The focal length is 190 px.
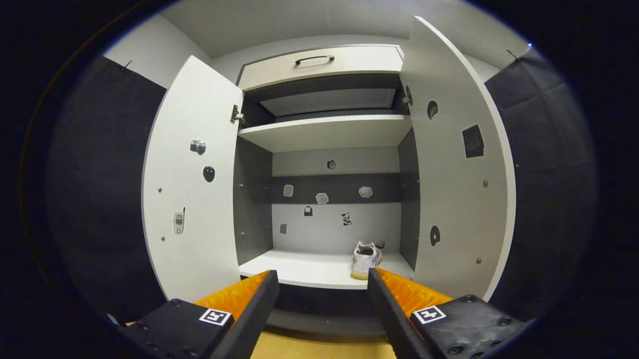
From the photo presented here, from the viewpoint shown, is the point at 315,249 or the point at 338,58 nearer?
the point at 338,58

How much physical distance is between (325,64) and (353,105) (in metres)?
0.238

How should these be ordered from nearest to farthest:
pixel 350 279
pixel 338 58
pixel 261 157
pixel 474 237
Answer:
pixel 474 237 → pixel 350 279 → pixel 338 58 → pixel 261 157

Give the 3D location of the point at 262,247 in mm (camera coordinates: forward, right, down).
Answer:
(608, -207, 277)

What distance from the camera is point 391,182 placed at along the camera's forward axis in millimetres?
650

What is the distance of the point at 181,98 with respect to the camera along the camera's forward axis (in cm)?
26.5

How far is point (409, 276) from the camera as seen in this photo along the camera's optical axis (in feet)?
1.193

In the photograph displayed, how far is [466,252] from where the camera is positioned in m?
0.164

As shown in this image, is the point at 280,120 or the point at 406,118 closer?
the point at 406,118

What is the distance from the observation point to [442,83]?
200mm

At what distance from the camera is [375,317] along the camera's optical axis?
0.395m

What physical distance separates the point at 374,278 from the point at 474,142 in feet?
0.658

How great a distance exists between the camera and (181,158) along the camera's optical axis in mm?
287

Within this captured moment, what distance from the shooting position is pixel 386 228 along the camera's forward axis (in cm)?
62.9

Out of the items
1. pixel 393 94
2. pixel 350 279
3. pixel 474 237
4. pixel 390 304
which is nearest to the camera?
pixel 390 304

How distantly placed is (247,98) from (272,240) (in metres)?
0.602

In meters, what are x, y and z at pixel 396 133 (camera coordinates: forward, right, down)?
(0.518, 0.234, -0.162)

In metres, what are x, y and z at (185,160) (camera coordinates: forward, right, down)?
(0.300, -0.267, -0.048)

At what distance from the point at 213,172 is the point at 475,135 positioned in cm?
48.8

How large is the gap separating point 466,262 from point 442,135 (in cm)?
21.8

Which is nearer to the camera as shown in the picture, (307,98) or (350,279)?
(350,279)

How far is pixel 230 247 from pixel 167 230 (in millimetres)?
206

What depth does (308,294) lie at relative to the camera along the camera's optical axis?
1.893ft
